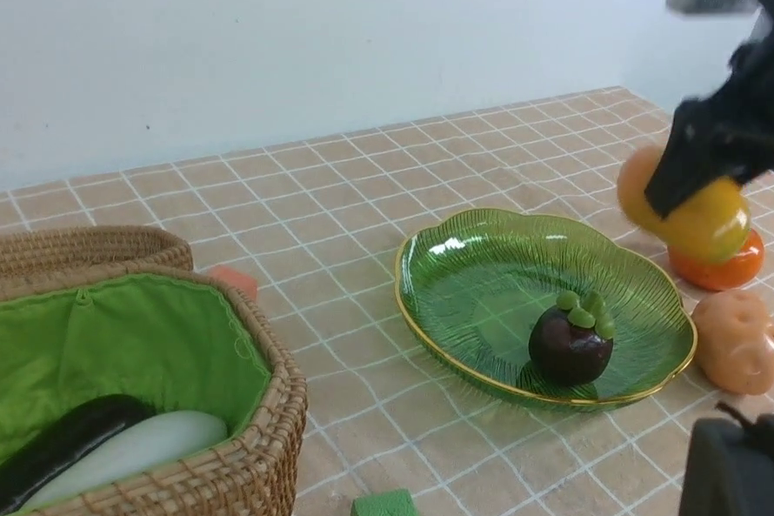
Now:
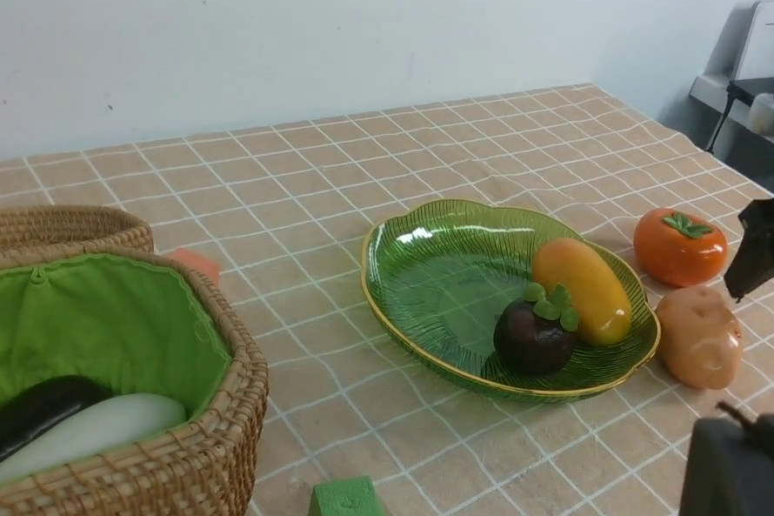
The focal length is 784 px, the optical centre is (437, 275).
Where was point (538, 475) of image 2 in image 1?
[576, 485]
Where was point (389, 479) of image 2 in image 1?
[427, 492]
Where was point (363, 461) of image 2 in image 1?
[401, 474]
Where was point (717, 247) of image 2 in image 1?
[752, 249]
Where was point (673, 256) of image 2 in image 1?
[709, 259]
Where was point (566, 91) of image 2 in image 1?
[596, 96]
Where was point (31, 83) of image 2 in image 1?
[71, 108]
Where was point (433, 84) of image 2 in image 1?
[462, 94]
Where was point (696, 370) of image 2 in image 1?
[734, 375]
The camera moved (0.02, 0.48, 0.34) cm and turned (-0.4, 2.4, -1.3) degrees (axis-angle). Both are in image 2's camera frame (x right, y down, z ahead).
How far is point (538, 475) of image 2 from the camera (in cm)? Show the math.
Match in image 1: (576, 485)
Lens distortion: small
Without the rotation = (576, 485) rotated by (0.4, -2.4, 1.3) degrees = (537, 481)
Parallax in y = 481 - 475 = 6 px, too small to triangulate
Depth by eye ≈ 55.4 cm
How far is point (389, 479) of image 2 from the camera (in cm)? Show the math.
Match in image 1: (427, 492)
Lens distortion: small
Without the rotation = (427, 492) rotated by (0.4, -2.4, 1.3) degrees = (389, 486)
Parallax in y = 486 - 479 = 7 px, too small to triangulate
Depth by eye ≈ 52.2 cm
